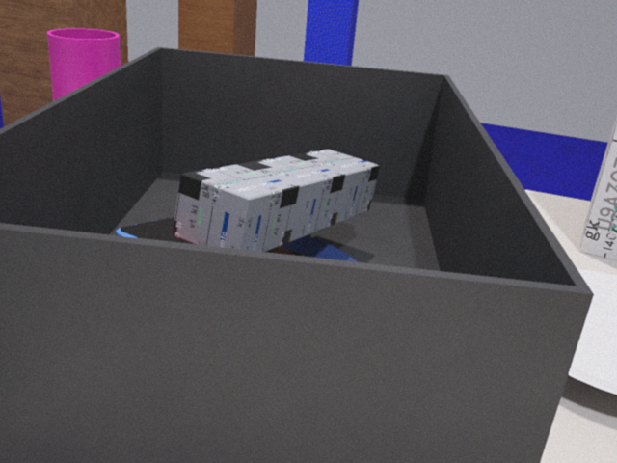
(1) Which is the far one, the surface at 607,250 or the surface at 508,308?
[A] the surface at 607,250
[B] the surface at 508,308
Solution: A
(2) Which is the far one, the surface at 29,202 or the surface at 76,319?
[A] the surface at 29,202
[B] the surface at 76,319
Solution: A
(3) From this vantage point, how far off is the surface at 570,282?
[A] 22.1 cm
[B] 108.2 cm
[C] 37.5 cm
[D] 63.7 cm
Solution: A
